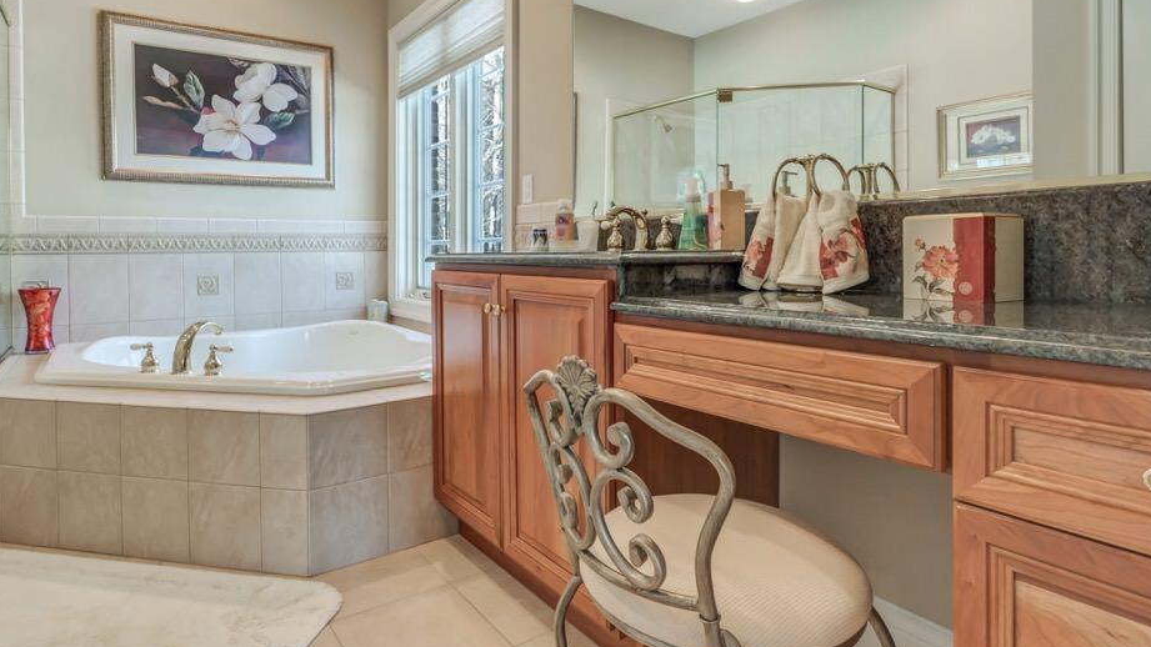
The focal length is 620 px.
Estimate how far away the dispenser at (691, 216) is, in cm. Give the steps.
Endpoints: (696, 173), (692, 250)
Physical span ≈ 20.4 cm
Span in pixels = √((696 - 692)² + (250 - 173)²) = 77 px
Distance from the camera = focal length · physical span / span in pixels = 620 · 20.4 / 77 = 164.3 cm
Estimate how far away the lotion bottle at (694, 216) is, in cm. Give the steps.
Endpoints: (696, 173), (692, 250)
Physical span ≈ 20.2 cm
Span in pixels = √((696 - 692)² + (250 - 173)²) = 77 px
Distance from the camera = focal length · physical span / span in pixels = 620 · 20.2 / 77 = 162.6 cm
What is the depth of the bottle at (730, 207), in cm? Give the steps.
Endpoints: (728, 164), (726, 250)
Physical span ≈ 21.3 cm
Span in pixels = √((728 - 726)² + (250 - 164)²) = 86 px
Distance from the camera = focal length · physical span / span in pixels = 620 · 21.3 / 86 = 153.6 cm
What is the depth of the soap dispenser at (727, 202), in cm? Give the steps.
Endpoints: (728, 164), (727, 250)
Physical span ≈ 21.3 cm
Span in pixels = √((728 - 727)² + (250 - 164)²) = 86 px
Distance from the camera = focal length · physical span / span in pixels = 620 · 21.3 / 86 = 153.6 cm
